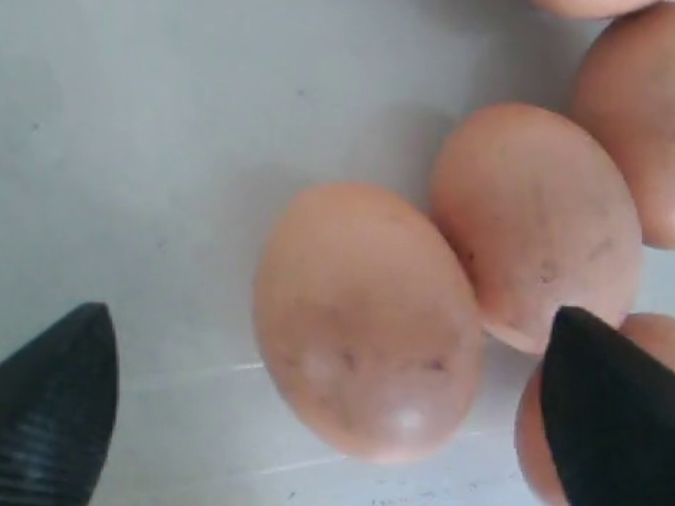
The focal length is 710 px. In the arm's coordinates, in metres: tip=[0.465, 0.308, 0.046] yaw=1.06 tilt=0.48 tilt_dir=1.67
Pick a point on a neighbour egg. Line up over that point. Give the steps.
Neighbour egg: at (369, 335)
Going straight down, the gripper lands at: (337, 354)
Gap right in the picture ≈ 0.005 m
Gap up in the picture ≈ 0.003 m
Picture right, in the arm's axes = (cos(yaw), sin(yaw)) = (cos(1.06), sin(1.06)) = (0.489, 0.872)
Picture up, in the arm's axes = (-sin(yaw), cos(yaw)) = (-0.872, 0.489)
Move = gap right × picture right + gap up × picture up = 0.005 × (0.489, 0.872) + 0.003 × (-0.872, 0.489) = (0.000, 0.006) m
Target = tip + move = (0.465, 0.308) + (0.000, 0.006) = (0.465, 0.314) m
Length of the move = √(0.000² + 0.006²) = 0.006 m
Lined up before moving (within 0.02 m)? 0.006 < 0.02, so yes
